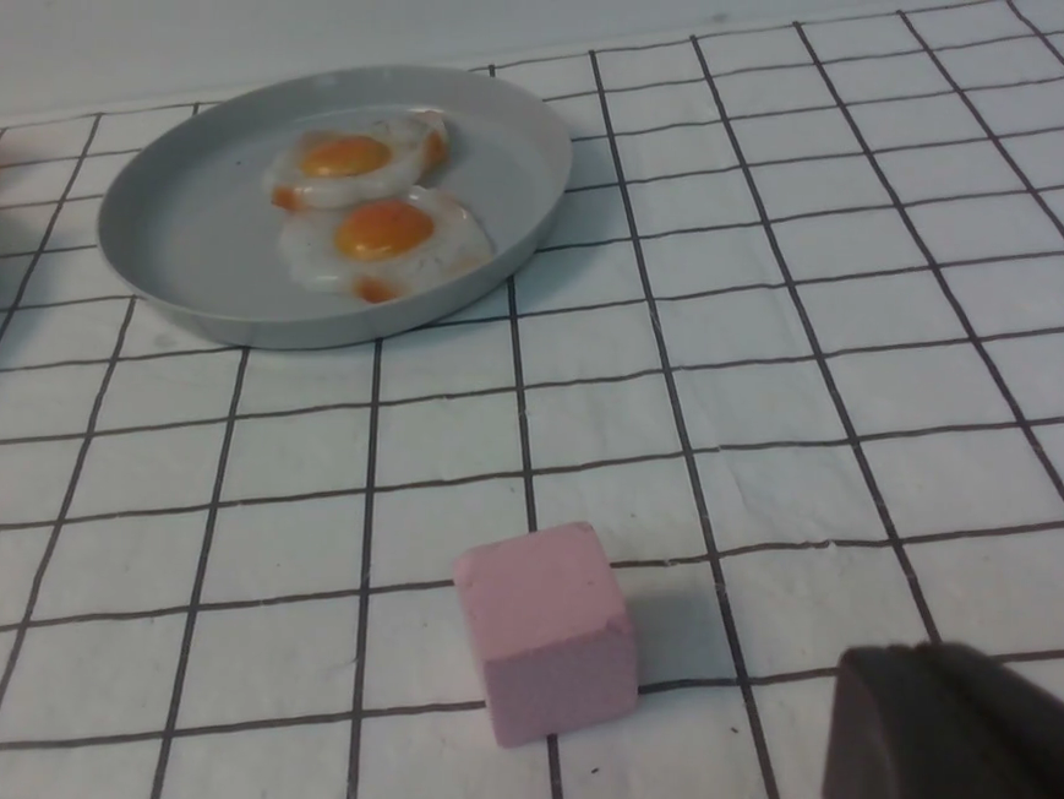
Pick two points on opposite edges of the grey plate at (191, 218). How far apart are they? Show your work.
Actual size ~ 18.6 cm
Edge pixels: (105, 257), (571, 159)
Apparent size = sqrt((571 - 105)**2 + (257 - 159)**2) = 476 px
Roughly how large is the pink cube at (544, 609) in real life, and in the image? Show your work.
Actual size ~ 4.7 cm
Edge pixels: (526, 536), (575, 728)
Apparent size = sqrt((575 - 526)**2 + (728 - 536)**2) = 198 px
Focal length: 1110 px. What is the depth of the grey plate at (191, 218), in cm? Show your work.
Depth = focal length * actual size / apparent size = 1110 * 18.6 / 476 = 43.4 cm
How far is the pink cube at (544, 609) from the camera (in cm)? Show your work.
Depth = focal length * actual size / apparent size = 1110 * 4.7 / 198 = 26.3 cm
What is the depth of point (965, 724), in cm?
8.5
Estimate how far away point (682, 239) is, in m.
0.416
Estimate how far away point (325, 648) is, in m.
0.296
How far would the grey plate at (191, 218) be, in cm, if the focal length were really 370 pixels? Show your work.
Depth = focal length * actual size / apparent size = 370 * 18.6 / 476 = 14.5 cm
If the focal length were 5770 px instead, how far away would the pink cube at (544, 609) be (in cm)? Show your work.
Depth = focal length * actual size / apparent size = 5770 * 4.7 / 198 = 137.0 cm
